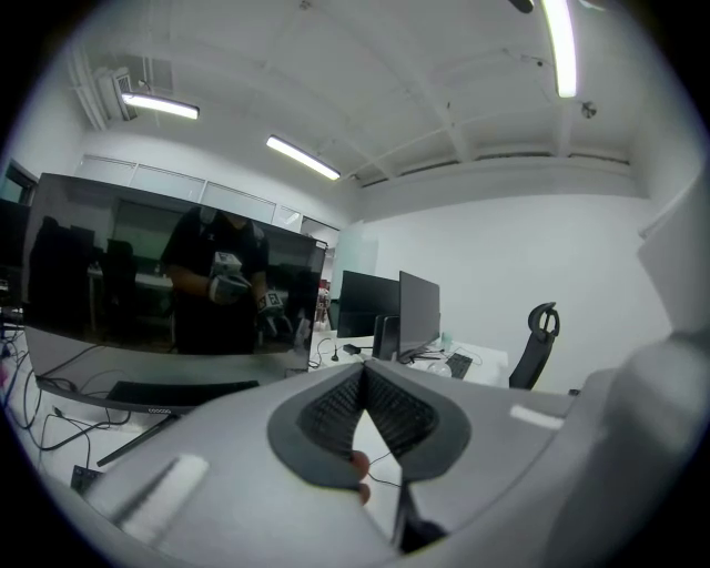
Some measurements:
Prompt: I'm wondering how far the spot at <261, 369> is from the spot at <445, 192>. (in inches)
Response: 115.1 in

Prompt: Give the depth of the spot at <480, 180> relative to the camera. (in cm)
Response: 184.2 cm

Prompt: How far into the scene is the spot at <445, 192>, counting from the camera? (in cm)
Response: 221.3 cm

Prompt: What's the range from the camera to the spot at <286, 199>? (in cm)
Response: 252.1 cm

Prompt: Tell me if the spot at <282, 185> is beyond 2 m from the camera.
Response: yes

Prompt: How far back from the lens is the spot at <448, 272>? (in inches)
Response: 81.1 in

